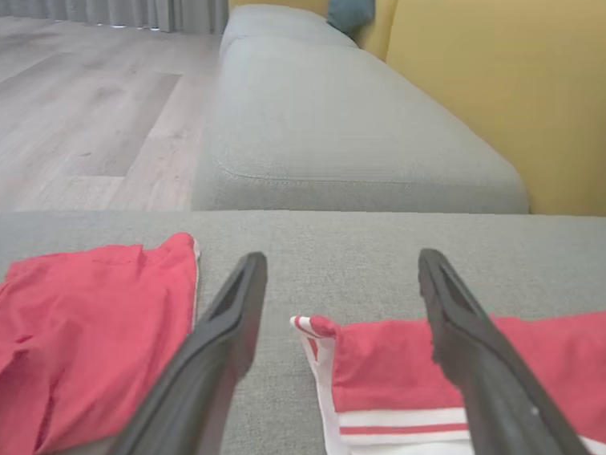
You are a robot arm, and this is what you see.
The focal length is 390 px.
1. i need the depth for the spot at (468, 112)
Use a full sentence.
From the lens, the spot at (468, 112) is about 91.0 cm away.
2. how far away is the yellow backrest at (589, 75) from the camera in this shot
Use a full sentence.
Seen from the camera, the yellow backrest at (589, 75) lies at a depth of 57.4 cm.
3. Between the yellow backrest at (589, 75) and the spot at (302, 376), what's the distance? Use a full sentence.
The segment joining the yellow backrest at (589, 75) and the spot at (302, 376) has a length of 65.6 cm.
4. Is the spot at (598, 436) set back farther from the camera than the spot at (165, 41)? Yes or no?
no
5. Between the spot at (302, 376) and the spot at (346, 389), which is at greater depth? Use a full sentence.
From the camera's viewpoint, the farther of the spot at (302, 376) and the spot at (346, 389) is the spot at (302, 376).
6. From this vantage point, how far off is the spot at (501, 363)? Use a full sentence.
The distance between the lens and the spot at (501, 363) is 6.6 cm.
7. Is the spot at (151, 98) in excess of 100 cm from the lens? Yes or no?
yes
